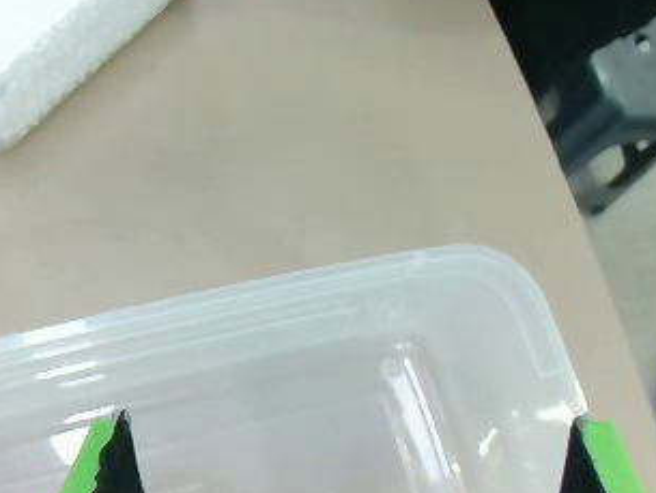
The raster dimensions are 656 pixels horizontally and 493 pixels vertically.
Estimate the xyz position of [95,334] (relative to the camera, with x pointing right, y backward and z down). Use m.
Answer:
(-0.086, -0.279, 0.033)

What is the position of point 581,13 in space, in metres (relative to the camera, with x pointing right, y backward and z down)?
(0.231, -0.660, -0.208)

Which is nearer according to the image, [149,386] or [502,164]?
[149,386]

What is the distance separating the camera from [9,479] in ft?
1.117

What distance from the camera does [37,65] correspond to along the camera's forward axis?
1.122 ft

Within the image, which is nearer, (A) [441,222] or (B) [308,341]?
(B) [308,341]

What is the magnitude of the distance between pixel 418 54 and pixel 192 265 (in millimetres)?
191

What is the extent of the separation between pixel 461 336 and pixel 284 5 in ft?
0.721

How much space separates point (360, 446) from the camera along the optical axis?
1.272 feet

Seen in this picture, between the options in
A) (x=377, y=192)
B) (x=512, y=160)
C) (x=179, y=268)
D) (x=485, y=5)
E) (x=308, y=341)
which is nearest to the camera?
(x=308, y=341)

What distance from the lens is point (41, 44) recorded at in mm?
334

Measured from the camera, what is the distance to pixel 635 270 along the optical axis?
1.514m

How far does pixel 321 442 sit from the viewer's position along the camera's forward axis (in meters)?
0.383

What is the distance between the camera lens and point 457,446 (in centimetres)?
39.8

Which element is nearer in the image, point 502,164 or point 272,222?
point 272,222

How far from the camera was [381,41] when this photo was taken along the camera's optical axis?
46.1 centimetres

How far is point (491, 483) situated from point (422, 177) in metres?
0.174

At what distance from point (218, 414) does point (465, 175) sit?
0.644 feet

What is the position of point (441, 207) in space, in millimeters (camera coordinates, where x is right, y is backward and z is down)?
(65, -438, -22)

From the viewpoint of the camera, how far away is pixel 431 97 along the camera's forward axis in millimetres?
457

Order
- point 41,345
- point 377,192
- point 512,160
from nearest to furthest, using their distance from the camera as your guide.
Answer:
point 41,345 → point 377,192 → point 512,160

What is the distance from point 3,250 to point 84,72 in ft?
0.335

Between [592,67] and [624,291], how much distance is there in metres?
0.573
